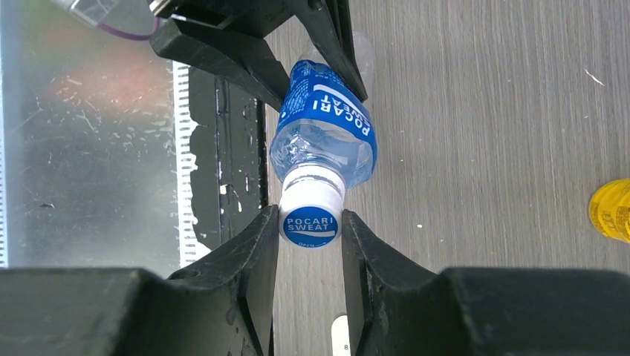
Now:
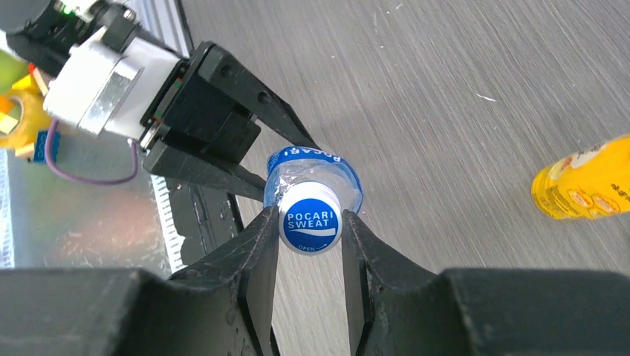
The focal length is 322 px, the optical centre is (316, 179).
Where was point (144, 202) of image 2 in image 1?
[159, 70]
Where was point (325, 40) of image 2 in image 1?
out of view
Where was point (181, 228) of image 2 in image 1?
[196, 113]
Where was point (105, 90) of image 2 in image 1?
out of view
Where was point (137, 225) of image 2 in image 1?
[146, 93]
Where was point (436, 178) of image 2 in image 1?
[495, 150]
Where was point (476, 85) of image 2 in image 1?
[589, 58]
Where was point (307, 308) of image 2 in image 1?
hidden
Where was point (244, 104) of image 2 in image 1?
moved
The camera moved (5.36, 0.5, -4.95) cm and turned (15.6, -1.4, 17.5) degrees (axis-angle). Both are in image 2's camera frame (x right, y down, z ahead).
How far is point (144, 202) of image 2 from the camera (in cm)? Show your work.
In image 1: (159, 70)
Lens distortion: small
Corrected for the turn = (159, 70) rotated by (-15.6, 1.4, -17.5) degrees = (162, 209)
Disparity in x = 162 - 144 = 18 px
Pixels from centre = 162 - 316 = -154 px
Depth = (focal length * move right - pixels from centre * move ahead) / disparity = (322 * 5.36 - (-154) * (-4.95)) / 18 = (1725.92 - 762.3) / 18 = 963.62 / 18 = 53.5 cm
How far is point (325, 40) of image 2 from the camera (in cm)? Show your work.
In image 1: out of view, so can't triangulate
Depth ≈ 49.4 cm
